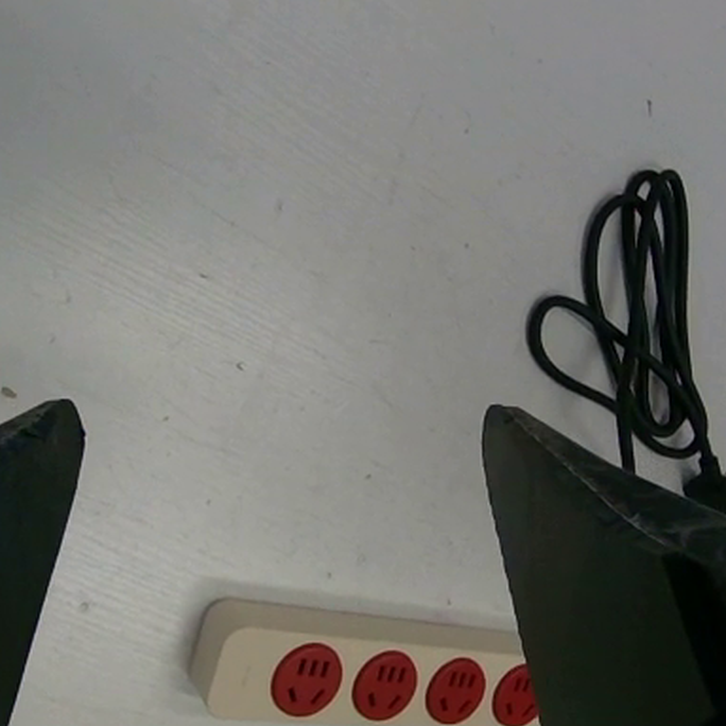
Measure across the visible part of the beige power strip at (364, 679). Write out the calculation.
Real size ≈ 5.1 cm
Endpoints: (362, 725), (367, 618)
Size in pixels = √((367 - 362)² + (725 - 618)²) = 107 px
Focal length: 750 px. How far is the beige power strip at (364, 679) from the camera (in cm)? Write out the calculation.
Depth = focal length × real size / size in pixels = 750 × 5.1 / 107 = 35.7 cm
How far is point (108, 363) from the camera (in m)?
0.341
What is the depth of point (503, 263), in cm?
42.5
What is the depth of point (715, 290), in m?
0.497
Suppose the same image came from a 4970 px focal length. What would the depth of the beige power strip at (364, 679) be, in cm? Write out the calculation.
Depth = focal length × real size / size in pixels = 4970 × 5.1 / 107 = 236.9 cm
